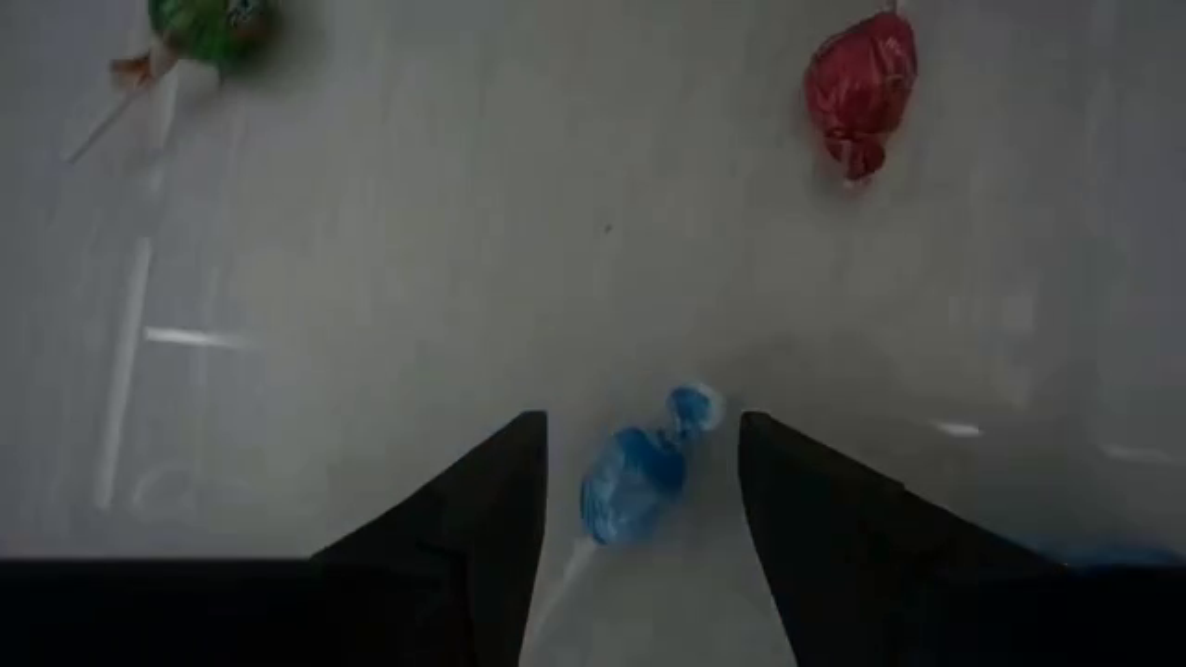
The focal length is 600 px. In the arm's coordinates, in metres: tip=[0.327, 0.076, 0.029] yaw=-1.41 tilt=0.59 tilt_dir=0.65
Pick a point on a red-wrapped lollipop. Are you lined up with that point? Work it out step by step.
Red-wrapped lollipop: at (858, 91)
Where the gripper would land: (682, 441)
Gap right in the picture ≈ 0.042 m
Gap up in the picture ≈ 0.070 m
Picture right, in the arm's axes = (cos(yaw), sin(yaw)) = (cos(-1.41), sin(-1.41)) = (0.160, -0.987)
Picture up, in the arm's axes = (-sin(yaw), cos(yaw)) = (0.987, 0.160)
Move = gap right × picture right + gap up × picture up = 0.042 × (0.160, -0.987) + 0.070 × (0.987, 0.160) = (0.076, -0.030) m
Target = tip + move = (0.327, 0.076) + (0.076, -0.030) = (0.403, 0.046) m
Distance to move = √(0.076² + (-0.030)²) = 0.082 m
Lined up (within 0.02 m)? 0.082 ≥ 0.02, so no
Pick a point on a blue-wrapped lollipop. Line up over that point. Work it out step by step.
Blue-wrapped lollipop: at (632, 477)
Where the gripper would land: (682, 441)
Gap right in the picture ≈ -0.009 m
Gap up in the picture ≈ -0.008 m
Picture right, in the arm's axes = (cos(yaw), sin(yaw)) = (cos(-1.41), sin(-1.41)) = (0.160, -0.987)
Picture up, in the arm's axes = (-sin(yaw), cos(yaw)) = (0.987, 0.160)
Move = gap right × picture right + gap up × picture up = -0.009 × (0.160, -0.987) + (-0.008) × (0.987, 0.160) = (-0.009, 0.008) m
Target = tip + move = (0.327, 0.076) + (-0.009, 0.008) = (0.318, 0.084) m
Distance to move = √((-0.009)² + 0.008²) = 0.012 m
Lined up before the move (within 0.02 m)? 0.012 < 0.02, so yes
